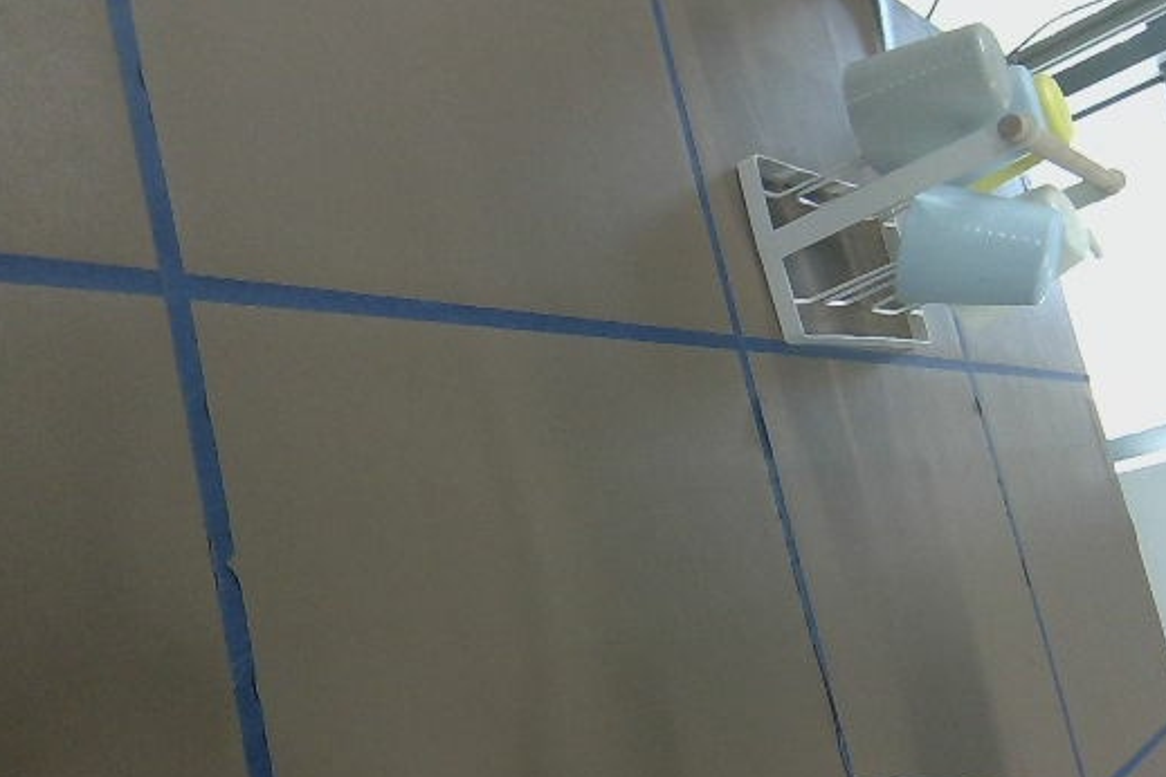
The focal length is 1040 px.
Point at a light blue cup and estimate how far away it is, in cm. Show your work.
Location: (971, 248)
Edge pixels: (902, 245), (1061, 245)
Span in pixels = 1061 − 902 = 159 px
Actual span ≈ 10.4 cm
Depth = focal length × actual span ÷ span in pixels = 1040 × 10.4 ÷ 159 = 68.0 cm
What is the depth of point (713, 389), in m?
0.621
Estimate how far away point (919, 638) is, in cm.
73.7
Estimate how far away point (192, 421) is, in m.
0.366
